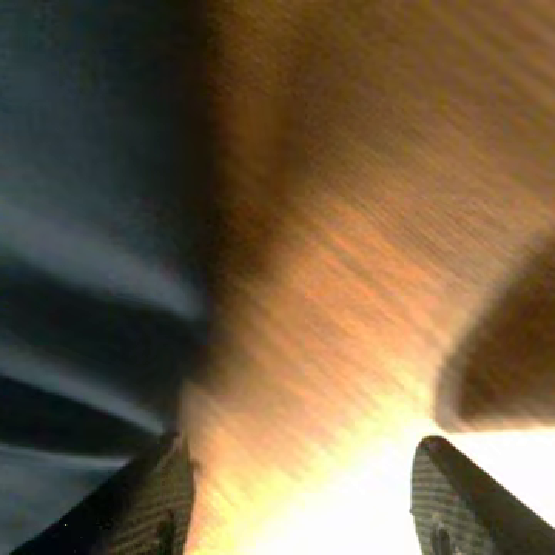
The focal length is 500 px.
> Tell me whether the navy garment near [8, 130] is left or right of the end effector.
left
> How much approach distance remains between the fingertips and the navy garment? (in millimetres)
40
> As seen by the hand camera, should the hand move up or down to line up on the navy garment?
up
